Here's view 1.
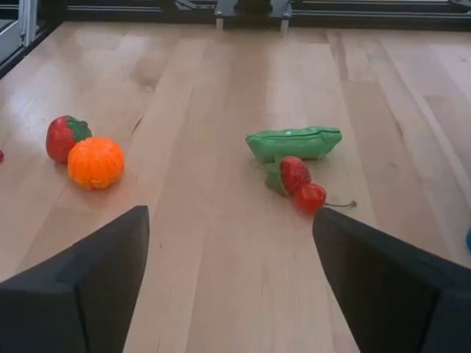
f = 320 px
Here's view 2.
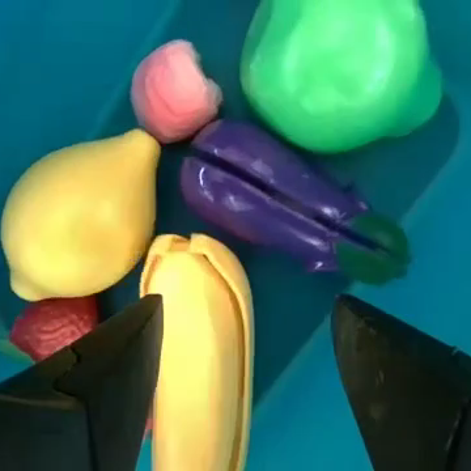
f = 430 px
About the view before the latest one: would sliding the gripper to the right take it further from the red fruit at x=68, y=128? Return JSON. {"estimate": true}
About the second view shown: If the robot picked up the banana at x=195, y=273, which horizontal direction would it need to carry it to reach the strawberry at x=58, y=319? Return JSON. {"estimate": "left"}
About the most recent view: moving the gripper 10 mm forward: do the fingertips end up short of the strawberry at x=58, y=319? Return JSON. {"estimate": true}
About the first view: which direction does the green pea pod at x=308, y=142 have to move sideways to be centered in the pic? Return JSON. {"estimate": "left"}
